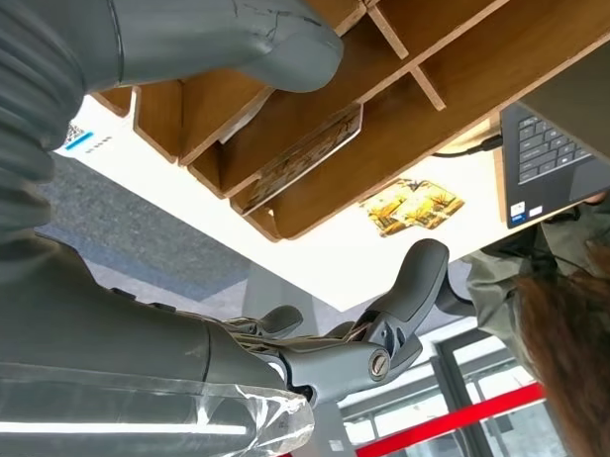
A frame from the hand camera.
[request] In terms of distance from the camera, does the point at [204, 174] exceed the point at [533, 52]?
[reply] yes
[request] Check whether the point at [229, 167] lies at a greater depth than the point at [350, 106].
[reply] yes
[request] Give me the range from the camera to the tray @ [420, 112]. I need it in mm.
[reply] 182mm
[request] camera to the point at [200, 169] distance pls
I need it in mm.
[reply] 198mm
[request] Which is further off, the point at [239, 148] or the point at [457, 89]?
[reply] the point at [239, 148]
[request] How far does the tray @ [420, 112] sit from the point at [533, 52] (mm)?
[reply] 48mm
